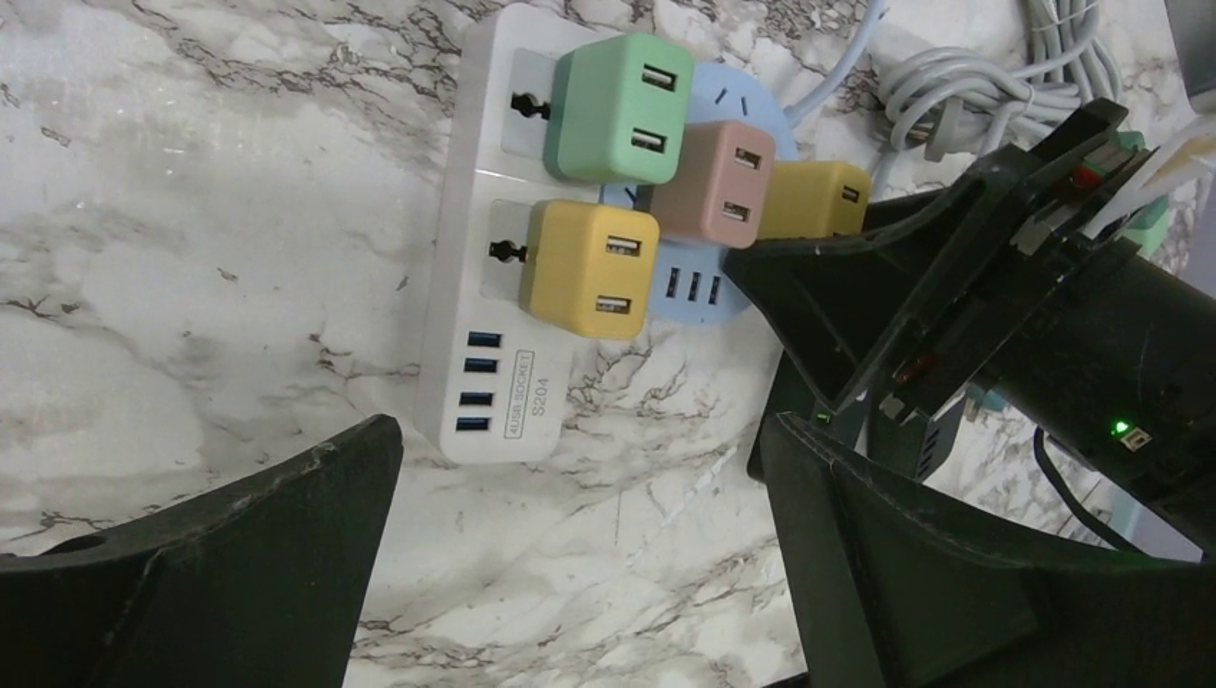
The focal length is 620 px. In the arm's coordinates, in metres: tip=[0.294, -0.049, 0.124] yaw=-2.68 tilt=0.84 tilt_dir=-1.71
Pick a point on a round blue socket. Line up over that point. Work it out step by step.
Round blue socket: at (699, 297)
Spot straight below the gripper: (462, 363)
Error right in the image ≈ 0.106 m
Error up in the image ≈ 0.017 m
Image right, in the arm's axes = (cos(yaw), sin(yaw)) = (cos(-2.68), sin(-2.68)) = (-0.895, -0.445)
Image up, in the arm's axes = (-sin(yaw), cos(yaw)) = (0.445, -0.895)
Move = error right × image right + error up × image up = 0.106 × (-0.895, -0.445) + 0.017 × (0.445, -0.895) = (-0.087, -0.062) m
Goal = tip + move = (0.294, -0.049) + (-0.087, -0.062) = (0.207, -0.111) m
Distance to move = √((-0.087)² + (-0.062)²) = 0.107 m
Lined up before moving (within 0.02 m)? 0.107 ≥ 0.02, so no
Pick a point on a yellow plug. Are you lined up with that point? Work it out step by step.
Yellow plug: at (592, 242)
Spot straight below the gripper: (462, 363)
Error right in the image ≈ 0.025 m
Error up in the image ≈ 0.043 m
Image right, in the arm's axes = (cos(yaw), sin(yaw)) = (cos(-2.68), sin(-2.68)) = (-0.895, -0.445)
Image up, in the arm's axes = (-sin(yaw), cos(yaw)) = (0.445, -0.895)
Move = error right × image right + error up × image up = 0.025 × (-0.895, -0.445) + 0.043 × (0.445, -0.895) = (-0.003, -0.050) m
Goal = tip + move = (0.294, -0.049) + (-0.003, -0.050) = (0.291, -0.099) m
Distance to move = √((-0.003)² + (-0.050)²) = 0.050 m
Lined up (within 0.02 m)? 0.050 ≥ 0.02, so no
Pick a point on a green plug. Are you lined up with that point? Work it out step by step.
Green plug: at (623, 82)
Spot straight below the gripper: (462, 363)
Error right in the image ≈ 0.034 m
Error up in the image ≈ 0.088 m
Image right, in the arm's axes = (cos(yaw), sin(yaw)) = (cos(-2.68), sin(-2.68)) = (-0.895, -0.445)
Image up, in the arm's axes = (-sin(yaw), cos(yaw)) = (0.445, -0.895)
Move = error right × image right + error up × image up = 0.034 × (-0.895, -0.445) + 0.088 × (0.445, -0.895) = (0.009, -0.094) m
Goal = tip + move = (0.294, -0.049) + (0.009, -0.094) = (0.303, -0.143) m
Distance to move = √(0.009² + (-0.094)²) = 0.094 m
Lined up (within 0.02 m)? 0.094 ≥ 0.02, so no
